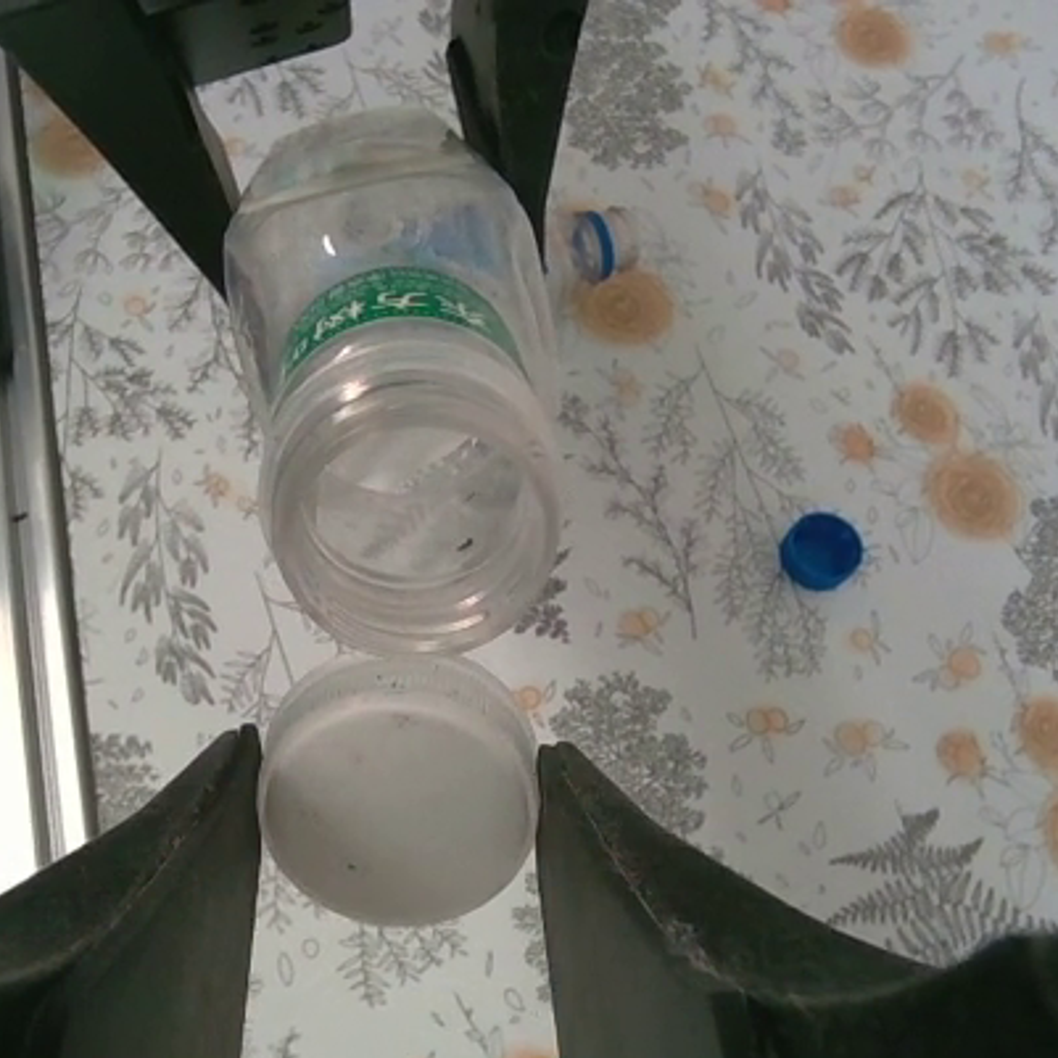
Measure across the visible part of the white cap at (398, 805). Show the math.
Physical size ≈ 3.9 cm
Opposite edges: (398, 655), (398, 924)
Size in the image = 924 - 655 = 269 px
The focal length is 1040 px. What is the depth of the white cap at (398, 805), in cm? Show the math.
Depth = focal length × physical size / size in the image = 1040 × 3.9 / 269 = 15.1 cm
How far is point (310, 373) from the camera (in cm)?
15.0
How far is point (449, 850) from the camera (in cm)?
14.4
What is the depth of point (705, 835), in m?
0.392
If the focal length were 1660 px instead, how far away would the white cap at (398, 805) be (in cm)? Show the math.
Depth = focal length × physical size / size in the image = 1660 × 3.9 / 269 = 24.1 cm
